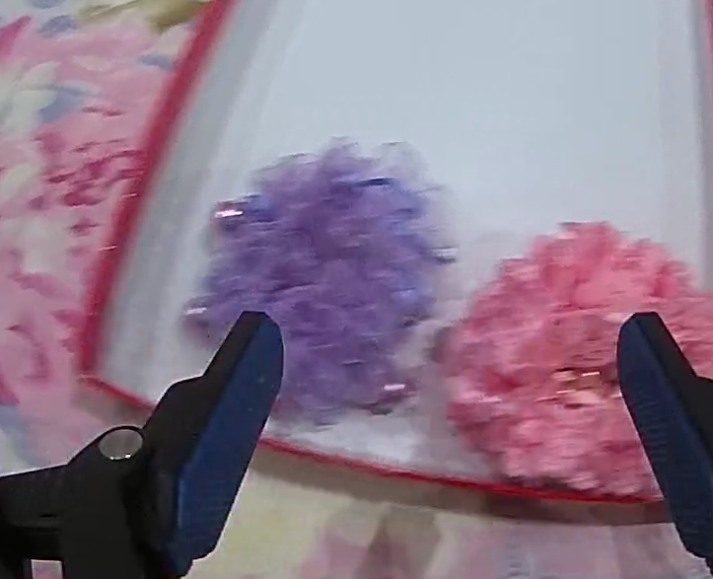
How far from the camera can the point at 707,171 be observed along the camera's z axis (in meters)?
0.224

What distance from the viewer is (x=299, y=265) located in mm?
169

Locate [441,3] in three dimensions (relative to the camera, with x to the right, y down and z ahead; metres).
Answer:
(0.033, -0.117, 0.229)

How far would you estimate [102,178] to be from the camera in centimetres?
19.2

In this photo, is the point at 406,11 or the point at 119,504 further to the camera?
the point at 406,11

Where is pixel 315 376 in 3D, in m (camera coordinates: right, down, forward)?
(-0.011, 0.023, 0.161)

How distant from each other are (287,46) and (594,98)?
12.7cm

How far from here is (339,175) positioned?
17.8cm

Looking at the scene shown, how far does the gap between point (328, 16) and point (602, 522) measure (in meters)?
0.213

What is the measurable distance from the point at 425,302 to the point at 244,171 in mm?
77

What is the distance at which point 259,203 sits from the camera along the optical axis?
171 millimetres

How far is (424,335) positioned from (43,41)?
17.7 cm

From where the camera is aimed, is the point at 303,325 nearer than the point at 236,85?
Yes

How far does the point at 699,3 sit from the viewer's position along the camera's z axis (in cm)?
24.7

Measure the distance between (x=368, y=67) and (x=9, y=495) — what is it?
19.0 centimetres

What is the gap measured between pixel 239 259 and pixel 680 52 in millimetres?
224

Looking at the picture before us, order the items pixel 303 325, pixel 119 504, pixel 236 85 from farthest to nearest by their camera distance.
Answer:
pixel 236 85 → pixel 303 325 → pixel 119 504

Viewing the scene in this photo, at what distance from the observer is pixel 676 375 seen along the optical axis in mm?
90

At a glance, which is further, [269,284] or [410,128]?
[410,128]

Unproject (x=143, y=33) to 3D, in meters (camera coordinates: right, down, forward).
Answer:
(-0.084, -0.092, 0.206)

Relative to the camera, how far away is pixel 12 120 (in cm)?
19.0

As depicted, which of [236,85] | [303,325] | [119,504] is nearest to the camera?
[119,504]

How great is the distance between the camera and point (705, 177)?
0.225m
